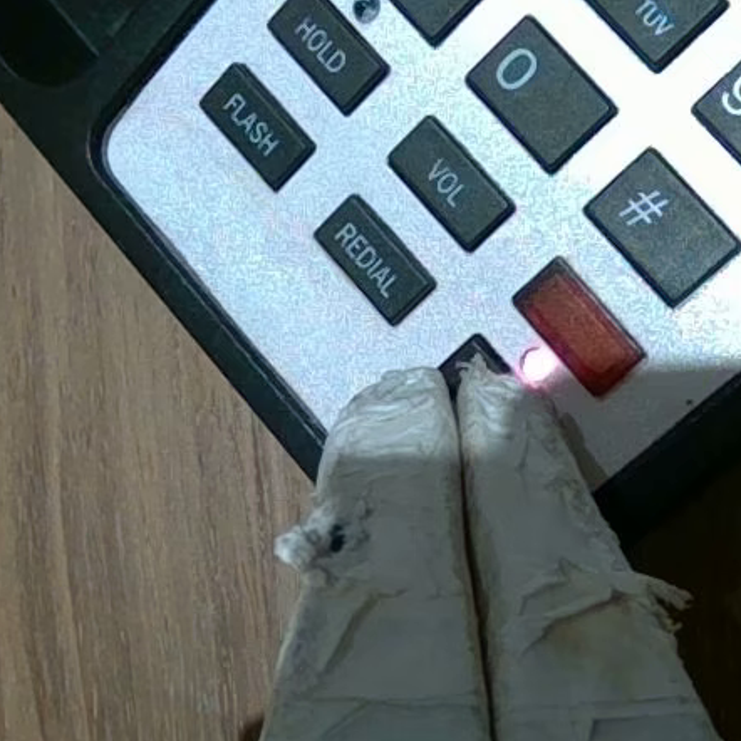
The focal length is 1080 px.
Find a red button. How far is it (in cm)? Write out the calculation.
Pixel: (559, 304)
Edge pixels: (534, 279), (620, 377)
Span in pixels = √((620 − 534)² + (377 − 279)²) = 130 px
Physical span ≈ 1.5 cm
Distance = focal length × physical span ÷ span in pixels = 1080 × 1.5 ÷ 130 = 12.5 cm
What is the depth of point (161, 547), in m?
0.17
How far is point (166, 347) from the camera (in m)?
0.17
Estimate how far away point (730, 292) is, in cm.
11.8
